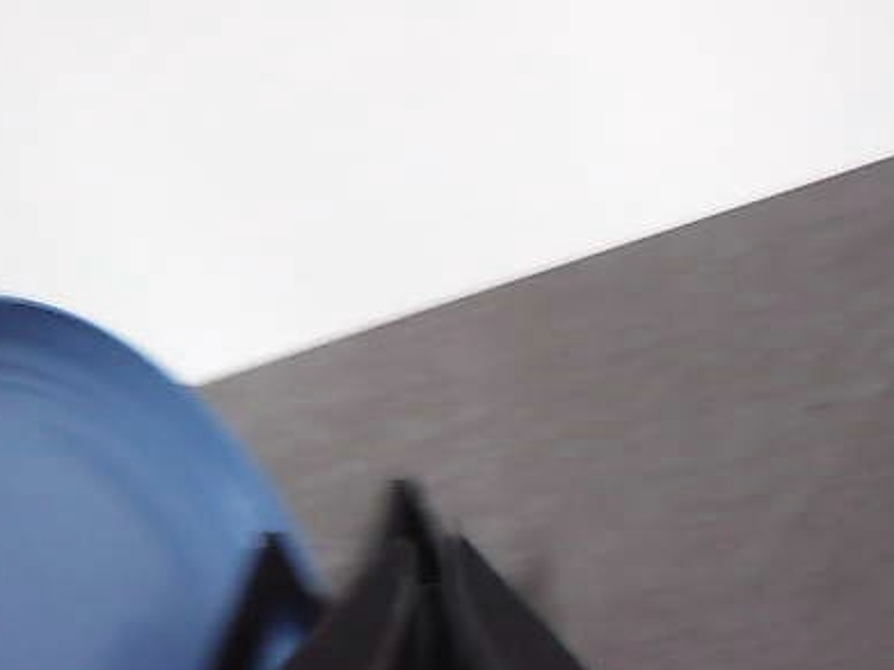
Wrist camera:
(1) To grab the blue plate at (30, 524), do I steer left or right? Use a full sentence.
Solution: Measured against the claw, the blue plate lies left.
(2) Estimate how much forward motion is left before the fingertips draw even with the blue plate. Answer in centimetres. Roughly is fine. Use a full sentence.
Solution: The forward offset of the blue plate from the gripper's fingertips along the gripper's pointing direction is 19 cm.
